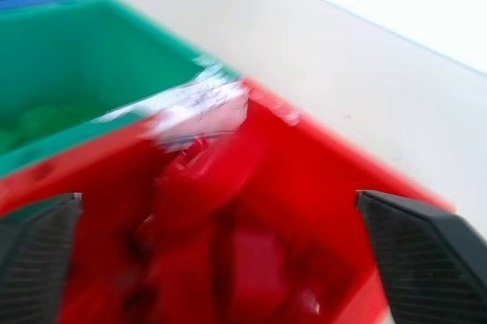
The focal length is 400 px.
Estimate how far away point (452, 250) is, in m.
0.066
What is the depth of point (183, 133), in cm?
18.0
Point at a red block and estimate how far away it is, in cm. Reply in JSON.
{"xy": [252, 254], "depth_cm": 17.2}
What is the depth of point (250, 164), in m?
0.193
